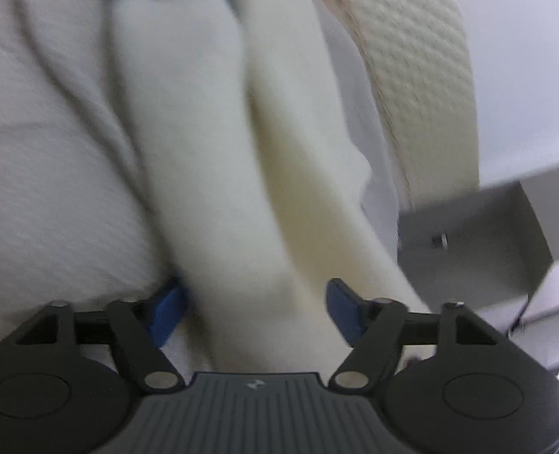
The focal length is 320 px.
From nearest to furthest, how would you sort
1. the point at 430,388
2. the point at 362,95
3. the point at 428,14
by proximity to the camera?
the point at 430,388, the point at 362,95, the point at 428,14

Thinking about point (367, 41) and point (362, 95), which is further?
point (367, 41)

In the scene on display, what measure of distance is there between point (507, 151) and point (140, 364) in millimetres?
1609

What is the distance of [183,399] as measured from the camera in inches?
2.17

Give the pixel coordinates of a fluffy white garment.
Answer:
(189, 146)

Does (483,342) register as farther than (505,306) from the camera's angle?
No

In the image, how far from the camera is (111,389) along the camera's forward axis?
53mm

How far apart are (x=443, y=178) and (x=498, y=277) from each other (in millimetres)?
791

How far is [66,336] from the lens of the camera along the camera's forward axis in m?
0.068

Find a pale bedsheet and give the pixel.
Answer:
[0, 154]

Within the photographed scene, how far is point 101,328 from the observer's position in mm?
81

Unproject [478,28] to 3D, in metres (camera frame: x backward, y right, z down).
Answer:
(-0.753, 0.664, -0.629)

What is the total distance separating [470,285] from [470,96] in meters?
1.117

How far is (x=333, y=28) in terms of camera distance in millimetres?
484

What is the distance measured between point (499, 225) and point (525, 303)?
1.574 feet

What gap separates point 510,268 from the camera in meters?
1.490

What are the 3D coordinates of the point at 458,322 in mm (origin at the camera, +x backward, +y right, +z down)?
(-86, 55, 30)

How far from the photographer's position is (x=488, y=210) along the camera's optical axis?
1.454 m

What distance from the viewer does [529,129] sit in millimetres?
1073
